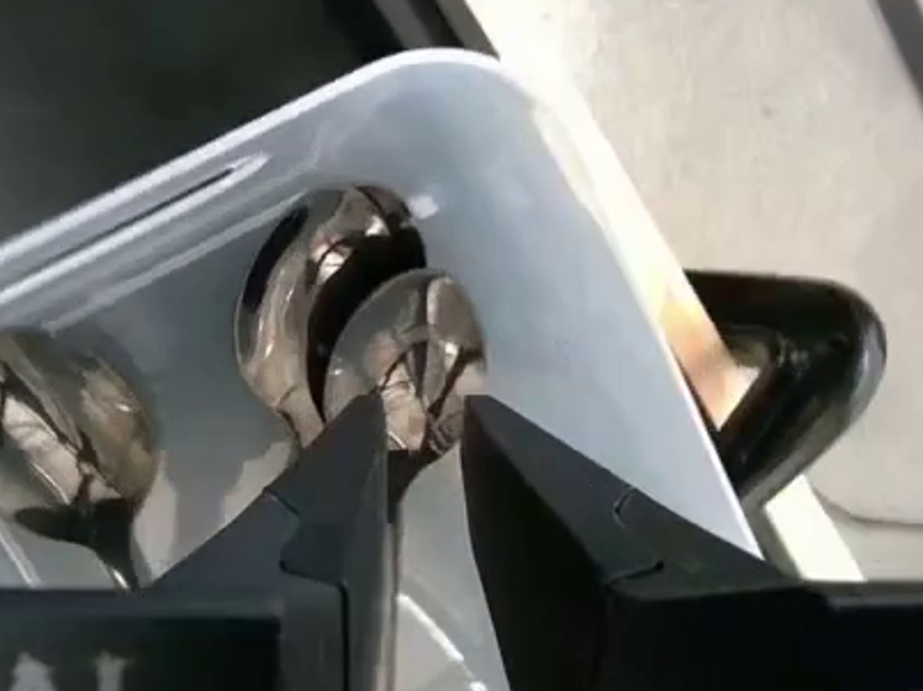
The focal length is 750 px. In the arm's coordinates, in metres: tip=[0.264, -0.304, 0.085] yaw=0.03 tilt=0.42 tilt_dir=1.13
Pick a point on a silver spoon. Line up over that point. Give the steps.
Silver spoon: pixel (53, 425)
Going straight down, the gripper lands at: (343, 384)
Gap right in the image ≈ -0.065 m
Gap up in the image ≈ -0.005 m
Image right, in the arm's axes = (cos(yaw), sin(yaw)) = (cos(0.03), sin(0.03)) = (1.000, 0.030)
Image up, in the arm's axes = (-sin(yaw), cos(yaw)) = (-0.030, 1.000)
Move = gap right · image right + gap up · image up = -0.065 · (1.000, 0.030) + (-0.005) · (-0.030, 1.000) = (-0.065, -0.007) m
Goal = tip + move = (0.264, -0.304) + (-0.065, -0.007) = (0.199, -0.311) m
Length of the move = √((-0.065)² + (-0.007)²) = 0.065 m
Already lined up (within 0.02 m)? 0.065 ≥ 0.02, so no
